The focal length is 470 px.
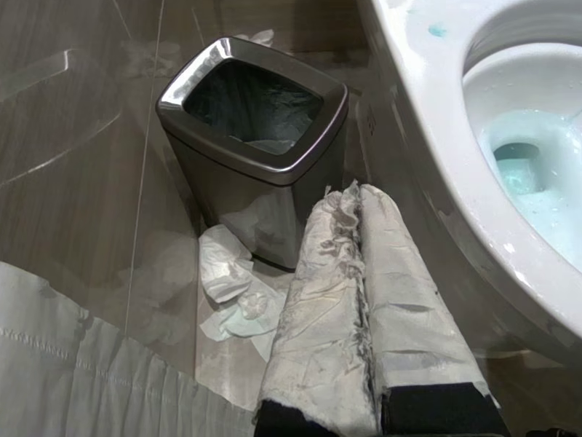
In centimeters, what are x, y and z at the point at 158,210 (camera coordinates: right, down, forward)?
(-18.9, -1.1, 67.9)

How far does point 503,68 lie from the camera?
56.5cm

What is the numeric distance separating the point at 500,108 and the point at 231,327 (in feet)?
1.700

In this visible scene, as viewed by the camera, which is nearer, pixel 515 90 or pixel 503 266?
pixel 503 266

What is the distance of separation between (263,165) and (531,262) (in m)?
0.332

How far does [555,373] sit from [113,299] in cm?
65.1

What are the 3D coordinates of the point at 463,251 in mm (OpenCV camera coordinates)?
(153, 30, 415)

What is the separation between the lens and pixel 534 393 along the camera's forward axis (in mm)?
692

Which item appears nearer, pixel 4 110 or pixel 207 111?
pixel 4 110

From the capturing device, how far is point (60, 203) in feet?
1.339

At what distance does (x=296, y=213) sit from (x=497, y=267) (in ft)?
1.115

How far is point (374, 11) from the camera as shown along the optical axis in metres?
0.540

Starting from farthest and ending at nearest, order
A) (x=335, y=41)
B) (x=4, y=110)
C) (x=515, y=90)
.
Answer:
(x=335, y=41), (x=515, y=90), (x=4, y=110)

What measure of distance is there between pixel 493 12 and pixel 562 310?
13.18 inches

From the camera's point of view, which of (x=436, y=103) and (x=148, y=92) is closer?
(x=436, y=103)

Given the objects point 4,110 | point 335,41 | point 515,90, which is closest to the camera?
point 4,110

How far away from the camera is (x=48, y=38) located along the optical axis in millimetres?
431

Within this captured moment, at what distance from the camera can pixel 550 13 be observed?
20.64 inches

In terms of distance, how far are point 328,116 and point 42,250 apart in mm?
394

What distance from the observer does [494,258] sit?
373mm

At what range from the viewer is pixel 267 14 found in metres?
1.080

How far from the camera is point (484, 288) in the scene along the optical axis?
1.353ft

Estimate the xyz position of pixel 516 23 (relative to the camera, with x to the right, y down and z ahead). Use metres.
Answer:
(0.254, -0.220, 0.527)
